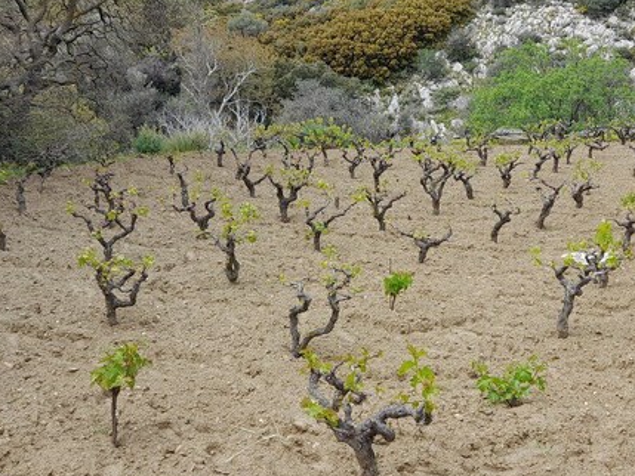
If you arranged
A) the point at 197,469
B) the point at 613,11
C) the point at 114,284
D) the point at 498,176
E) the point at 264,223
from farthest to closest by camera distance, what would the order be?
1. the point at 613,11
2. the point at 498,176
3. the point at 264,223
4. the point at 114,284
5. the point at 197,469

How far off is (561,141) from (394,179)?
16.6ft

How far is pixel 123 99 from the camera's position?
20198mm

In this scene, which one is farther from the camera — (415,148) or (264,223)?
(415,148)

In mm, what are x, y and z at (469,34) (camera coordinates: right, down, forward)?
(8565, -11345, 34000)

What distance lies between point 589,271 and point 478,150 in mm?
8243

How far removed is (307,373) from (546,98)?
19.0m

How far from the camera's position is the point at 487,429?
4153 mm

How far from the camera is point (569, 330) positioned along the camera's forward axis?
5501mm

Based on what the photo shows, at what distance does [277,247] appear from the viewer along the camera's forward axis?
27.6ft

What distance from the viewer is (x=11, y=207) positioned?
1012 centimetres

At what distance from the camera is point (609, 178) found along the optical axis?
39.2ft

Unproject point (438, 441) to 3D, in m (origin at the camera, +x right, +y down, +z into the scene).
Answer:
(0.82, 1.37, 4.08)

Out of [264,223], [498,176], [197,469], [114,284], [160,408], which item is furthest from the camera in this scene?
[498,176]

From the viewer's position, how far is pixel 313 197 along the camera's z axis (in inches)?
454

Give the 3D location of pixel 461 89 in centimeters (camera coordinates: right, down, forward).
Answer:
(724, -743, 3049)

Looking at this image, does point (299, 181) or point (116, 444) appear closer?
point (116, 444)

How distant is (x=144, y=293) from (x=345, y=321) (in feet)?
7.62

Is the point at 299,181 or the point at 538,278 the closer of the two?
the point at 538,278

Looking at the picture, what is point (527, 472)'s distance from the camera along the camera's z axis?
3.70 metres

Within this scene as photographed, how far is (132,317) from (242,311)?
3.46ft

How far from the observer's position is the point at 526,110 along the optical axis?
67.3ft

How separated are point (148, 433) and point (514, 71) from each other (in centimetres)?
2378
